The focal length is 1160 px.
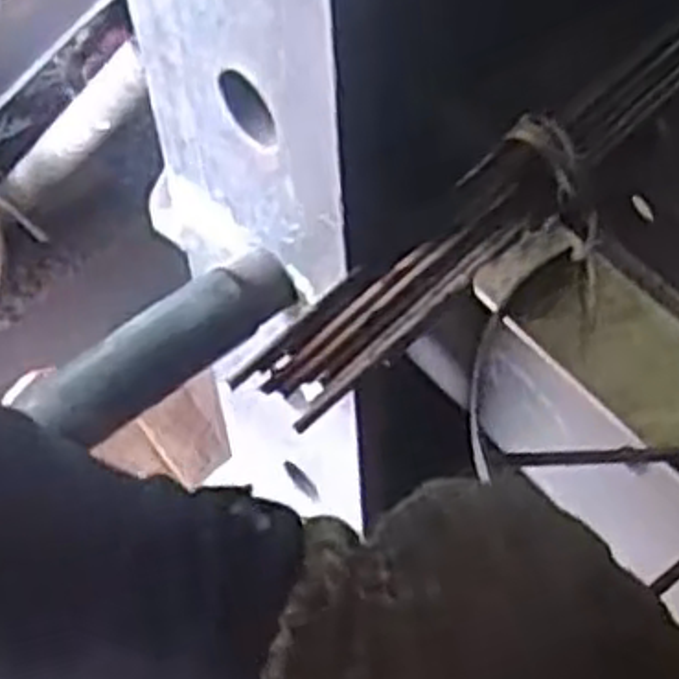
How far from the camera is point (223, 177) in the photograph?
19.32 inches

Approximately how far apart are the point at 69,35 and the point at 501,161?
37.1 centimetres

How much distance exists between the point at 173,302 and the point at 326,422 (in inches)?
3.77

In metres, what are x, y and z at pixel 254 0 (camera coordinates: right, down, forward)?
(-0.027, -0.110, 0.387)

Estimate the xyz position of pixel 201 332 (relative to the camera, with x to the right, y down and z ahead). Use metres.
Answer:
(-0.058, -0.003, 0.487)

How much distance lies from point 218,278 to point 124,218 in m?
0.271

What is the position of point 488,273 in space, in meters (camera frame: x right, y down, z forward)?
(0.058, -0.026, 0.451)

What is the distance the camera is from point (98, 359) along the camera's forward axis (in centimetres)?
47.8

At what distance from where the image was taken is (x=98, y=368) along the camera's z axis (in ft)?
1.565

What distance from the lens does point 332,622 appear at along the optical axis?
289 mm

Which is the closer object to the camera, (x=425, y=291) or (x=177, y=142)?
(x=425, y=291)

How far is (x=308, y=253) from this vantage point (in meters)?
0.484

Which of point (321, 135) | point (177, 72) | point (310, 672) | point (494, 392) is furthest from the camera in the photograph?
point (494, 392)

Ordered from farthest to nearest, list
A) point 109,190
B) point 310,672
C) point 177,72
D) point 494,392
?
point 109,190 > point 494,392 > point 177,72 > point 310,672

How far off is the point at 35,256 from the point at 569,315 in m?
0.407

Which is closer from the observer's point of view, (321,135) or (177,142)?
(321,135)

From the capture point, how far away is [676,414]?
407 millimetres

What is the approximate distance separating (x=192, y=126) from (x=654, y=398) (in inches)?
8.49

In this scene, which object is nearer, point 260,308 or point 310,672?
point 310,672

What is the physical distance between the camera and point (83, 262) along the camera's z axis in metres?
0.737

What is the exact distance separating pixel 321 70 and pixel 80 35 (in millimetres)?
414

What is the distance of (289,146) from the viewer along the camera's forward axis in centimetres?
43.0

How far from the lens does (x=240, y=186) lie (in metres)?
0.488
